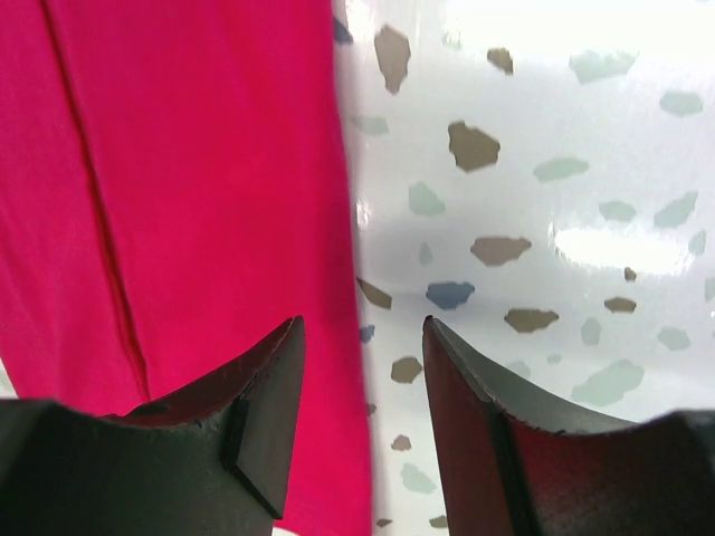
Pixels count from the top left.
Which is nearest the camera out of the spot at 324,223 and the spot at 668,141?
spot at 668,141
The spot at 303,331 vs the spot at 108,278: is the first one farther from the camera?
nope
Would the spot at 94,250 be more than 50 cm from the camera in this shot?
nope
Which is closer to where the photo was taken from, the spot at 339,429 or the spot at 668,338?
spot at 668,338
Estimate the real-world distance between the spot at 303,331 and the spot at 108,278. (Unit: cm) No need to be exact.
13
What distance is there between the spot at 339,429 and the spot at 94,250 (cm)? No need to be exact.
14
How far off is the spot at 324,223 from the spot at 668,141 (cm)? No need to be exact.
12
